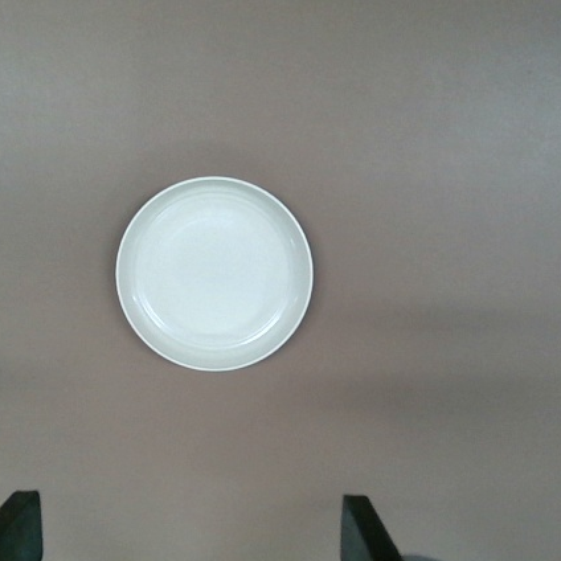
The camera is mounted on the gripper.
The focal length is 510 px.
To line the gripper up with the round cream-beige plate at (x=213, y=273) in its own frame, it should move 0.2 centimetres to the left and 6.4 centimetres up.
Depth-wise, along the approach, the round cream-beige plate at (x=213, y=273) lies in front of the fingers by 38.1 centimetres.
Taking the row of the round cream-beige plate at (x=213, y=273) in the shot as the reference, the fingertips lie below it.
